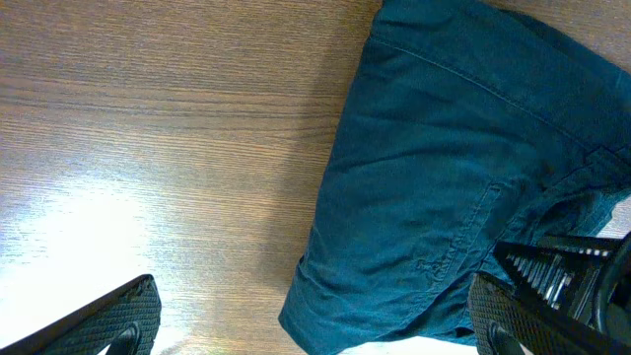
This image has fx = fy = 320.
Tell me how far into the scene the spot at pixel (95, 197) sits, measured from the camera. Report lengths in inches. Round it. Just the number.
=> 11
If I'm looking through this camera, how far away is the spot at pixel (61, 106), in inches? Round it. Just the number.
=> 10
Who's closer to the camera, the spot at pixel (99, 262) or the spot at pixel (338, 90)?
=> spot at pixel (338, 90)
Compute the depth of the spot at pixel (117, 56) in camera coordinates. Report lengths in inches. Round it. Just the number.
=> 9
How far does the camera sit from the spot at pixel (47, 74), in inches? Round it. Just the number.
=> 9
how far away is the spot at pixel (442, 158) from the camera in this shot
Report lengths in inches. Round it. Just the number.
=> 10
